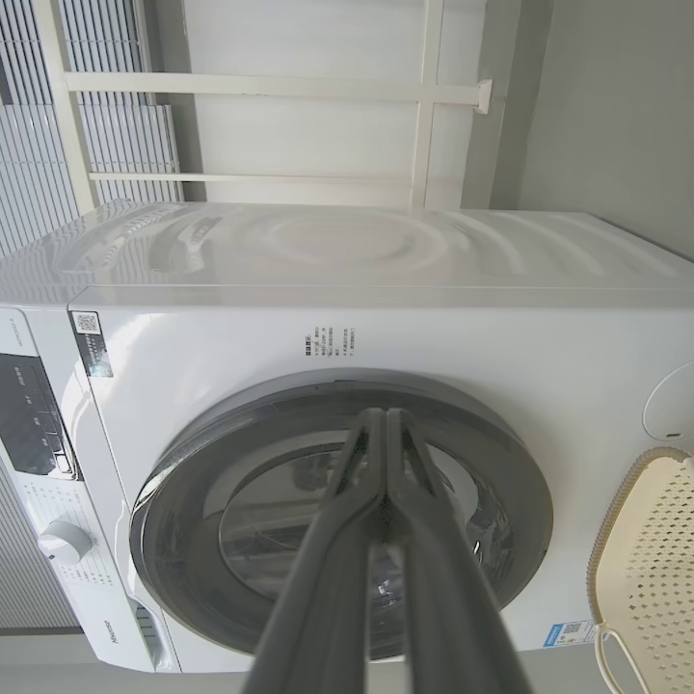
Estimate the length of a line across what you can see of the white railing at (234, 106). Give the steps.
Real size ≈ 90.3 cm
Edge pixels: (55, 106), (488, 106)
Size in the image = 488 − 55 = 433 px
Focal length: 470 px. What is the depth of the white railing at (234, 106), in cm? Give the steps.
Distance = focal length × real size / size in the image = 470 × 90.3 / 433 = 98.0 cm
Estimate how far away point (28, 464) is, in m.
0.493
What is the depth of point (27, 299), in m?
0.407
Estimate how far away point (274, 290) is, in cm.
43.4
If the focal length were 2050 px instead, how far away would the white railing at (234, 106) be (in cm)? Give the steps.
Distance = focal length × real size / size in the image = 2050 × 90.3 / 433 = 427.5 cm
